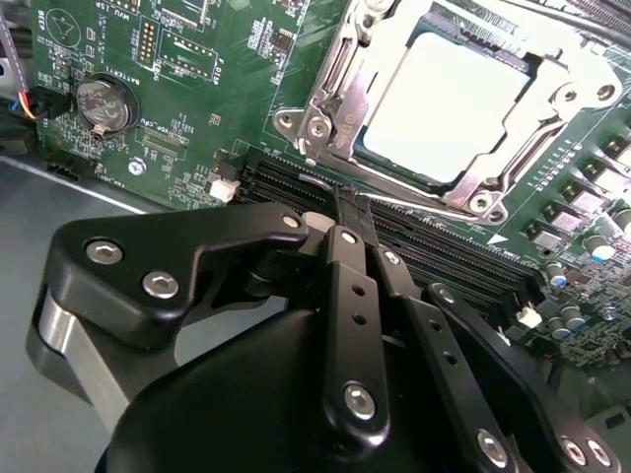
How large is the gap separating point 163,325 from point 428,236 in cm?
12.6

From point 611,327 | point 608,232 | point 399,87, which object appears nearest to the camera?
point 399,87

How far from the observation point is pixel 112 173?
17.3 cm

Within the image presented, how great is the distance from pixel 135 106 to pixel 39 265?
0.068m

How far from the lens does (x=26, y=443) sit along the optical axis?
10.2 centimetres

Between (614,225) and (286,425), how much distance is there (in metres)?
0.162

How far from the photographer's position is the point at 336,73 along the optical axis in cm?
13.0

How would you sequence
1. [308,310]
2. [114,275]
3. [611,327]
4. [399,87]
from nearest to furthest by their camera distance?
[114,275]
[308,310]
[399,87]
[611,327]

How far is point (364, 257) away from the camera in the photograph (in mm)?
115

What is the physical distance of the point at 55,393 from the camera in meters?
0.113

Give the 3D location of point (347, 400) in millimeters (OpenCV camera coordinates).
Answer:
(6, 28, 65)

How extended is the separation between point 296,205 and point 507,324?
0.110 metres

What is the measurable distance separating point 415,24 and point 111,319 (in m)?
0.114

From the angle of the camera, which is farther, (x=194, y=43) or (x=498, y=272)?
(x=498, y=272)

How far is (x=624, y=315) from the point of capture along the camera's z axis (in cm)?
18.8

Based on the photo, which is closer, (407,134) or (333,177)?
(407,134)

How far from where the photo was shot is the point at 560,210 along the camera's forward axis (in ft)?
0.494

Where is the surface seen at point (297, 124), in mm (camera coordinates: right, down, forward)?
(-6, -41, 147)

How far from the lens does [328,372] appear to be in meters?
0.068

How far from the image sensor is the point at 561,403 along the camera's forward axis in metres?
0.092

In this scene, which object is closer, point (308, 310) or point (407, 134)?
point (308, 310)

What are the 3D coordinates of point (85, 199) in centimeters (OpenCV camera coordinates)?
(-10.0, -1.5, 16.9)

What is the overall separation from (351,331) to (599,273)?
0.153 meters
